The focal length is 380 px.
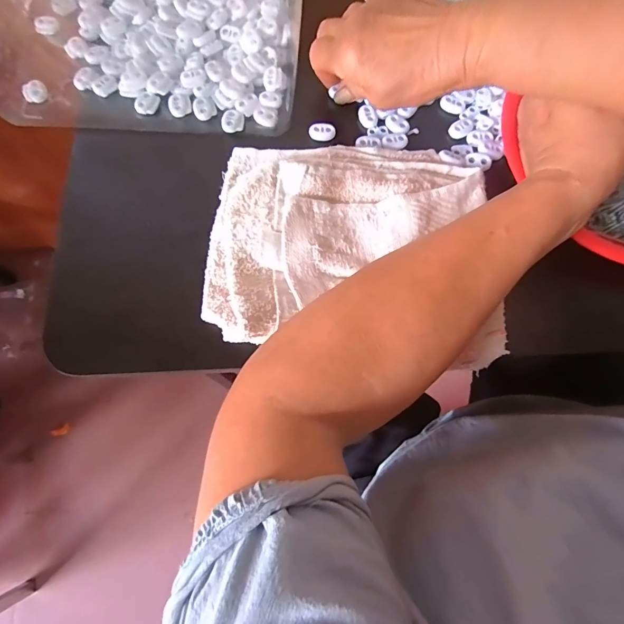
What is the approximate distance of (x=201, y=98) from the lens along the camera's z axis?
338 mm

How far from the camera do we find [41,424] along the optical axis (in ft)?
3.13

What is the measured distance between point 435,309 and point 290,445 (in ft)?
0.35

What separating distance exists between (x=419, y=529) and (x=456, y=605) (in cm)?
5.3

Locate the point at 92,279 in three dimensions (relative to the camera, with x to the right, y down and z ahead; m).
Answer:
(-0.190, -0.029, 0.331)

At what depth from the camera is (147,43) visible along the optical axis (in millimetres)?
345

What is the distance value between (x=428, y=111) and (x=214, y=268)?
0.24 metres

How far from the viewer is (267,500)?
0.543 feet

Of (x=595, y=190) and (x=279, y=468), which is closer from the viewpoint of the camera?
(x=279, y=468)

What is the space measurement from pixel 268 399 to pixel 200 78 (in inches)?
11.82

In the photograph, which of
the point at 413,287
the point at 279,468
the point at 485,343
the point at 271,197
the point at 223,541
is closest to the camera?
the point at 223,541

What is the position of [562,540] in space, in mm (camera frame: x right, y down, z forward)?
(121, 110, 184)

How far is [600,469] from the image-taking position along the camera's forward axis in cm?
20.7

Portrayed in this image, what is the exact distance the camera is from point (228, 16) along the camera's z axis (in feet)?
1.14

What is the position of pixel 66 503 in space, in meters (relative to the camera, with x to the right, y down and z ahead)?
(-0.638, 0.499, 0.994)

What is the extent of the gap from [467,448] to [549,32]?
0.27 meters

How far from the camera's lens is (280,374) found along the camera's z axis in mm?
202

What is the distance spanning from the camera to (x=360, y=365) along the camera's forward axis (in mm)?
205

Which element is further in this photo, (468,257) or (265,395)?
(468,257)

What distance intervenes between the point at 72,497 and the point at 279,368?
111.0 cm

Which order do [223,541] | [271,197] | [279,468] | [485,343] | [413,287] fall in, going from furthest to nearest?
1. [271,197]
2. [485,343]
3. [413,287]
4. [279,468]
5. [223,541]

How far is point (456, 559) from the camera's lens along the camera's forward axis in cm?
19.6

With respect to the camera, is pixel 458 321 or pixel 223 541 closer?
pixel 223 541
